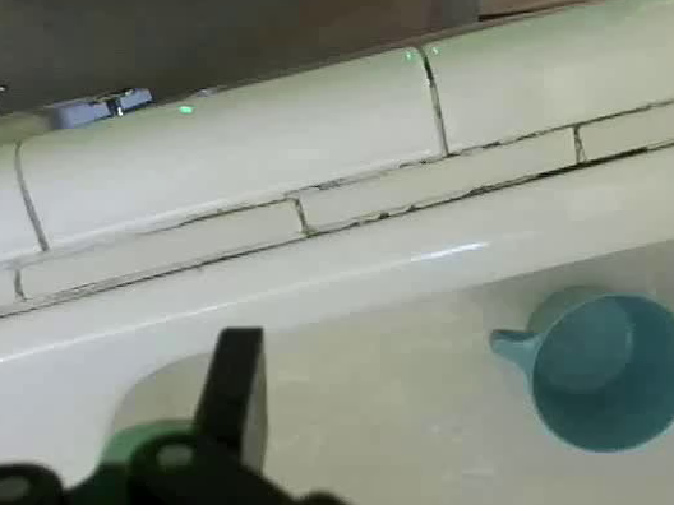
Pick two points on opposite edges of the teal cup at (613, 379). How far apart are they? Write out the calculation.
True size ~ 9.8 cm
Opposite edges: (559, 292), (650, 439)
Apparent size = sqrt((650 - 559)**2 + (439 - 292)**2) = 173 px
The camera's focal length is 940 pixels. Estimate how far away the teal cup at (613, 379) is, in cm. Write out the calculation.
Depth = focal length * true size / apparent size = 940 * 9.8 / 173 = 53.2 cm
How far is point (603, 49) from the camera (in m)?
0.346
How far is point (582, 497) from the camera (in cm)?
60.2
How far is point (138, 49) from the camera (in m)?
1.173
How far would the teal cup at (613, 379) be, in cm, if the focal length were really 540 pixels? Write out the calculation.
Depth = focal length * true size / apparent size = 540 * 9.8 / 173 = 30.6 cm
